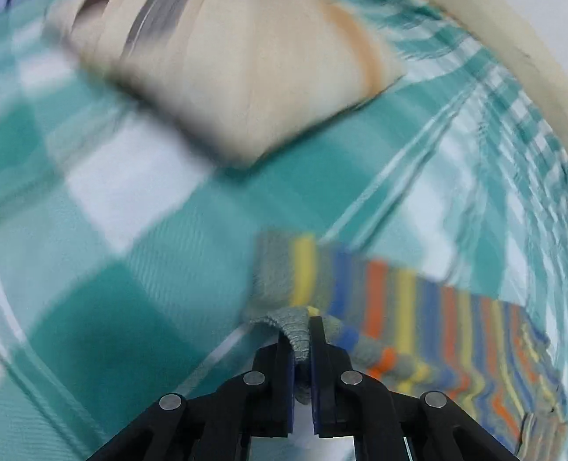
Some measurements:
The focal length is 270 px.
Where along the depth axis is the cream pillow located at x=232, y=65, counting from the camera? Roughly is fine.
126 millimeters
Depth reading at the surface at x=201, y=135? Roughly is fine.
131 millimeters
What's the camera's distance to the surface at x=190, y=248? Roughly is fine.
131 millimeters
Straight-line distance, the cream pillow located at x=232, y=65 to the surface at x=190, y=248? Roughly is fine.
100 millimeters
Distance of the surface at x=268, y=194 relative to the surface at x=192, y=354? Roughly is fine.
97 millimeters
